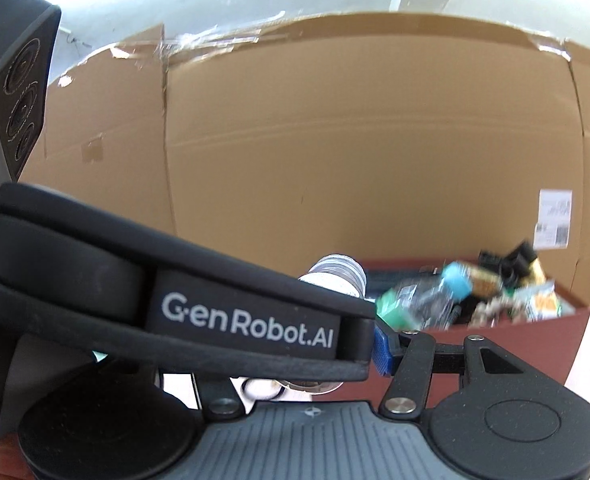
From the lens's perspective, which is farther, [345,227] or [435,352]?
[345,227]

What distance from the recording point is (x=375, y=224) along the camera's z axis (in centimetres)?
29.5

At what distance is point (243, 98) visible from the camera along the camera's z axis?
0.289 m

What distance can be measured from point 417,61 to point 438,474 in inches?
12.68

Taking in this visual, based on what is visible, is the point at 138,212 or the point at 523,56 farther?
the point at 138,212

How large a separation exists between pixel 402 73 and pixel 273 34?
0.141 meters

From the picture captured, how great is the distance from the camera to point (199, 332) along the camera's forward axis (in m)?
0.049

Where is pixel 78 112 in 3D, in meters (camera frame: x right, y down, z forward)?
(-0.323, -0.190, 0.329)

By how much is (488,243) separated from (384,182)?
0.134 m

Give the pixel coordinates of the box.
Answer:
(562, 340)

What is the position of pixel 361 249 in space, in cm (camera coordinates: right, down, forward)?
(6.8, 0.9, 30.4)

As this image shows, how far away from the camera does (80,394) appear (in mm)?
52

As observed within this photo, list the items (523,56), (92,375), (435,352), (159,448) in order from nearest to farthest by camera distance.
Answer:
(159,448) < (92,375) < (435,352) < (523,56)

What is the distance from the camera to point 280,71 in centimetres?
27.5

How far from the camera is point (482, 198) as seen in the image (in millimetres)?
268

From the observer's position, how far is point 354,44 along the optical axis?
25.5cm

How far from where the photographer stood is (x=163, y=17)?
0.711 meters

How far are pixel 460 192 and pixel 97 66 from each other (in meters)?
0.496
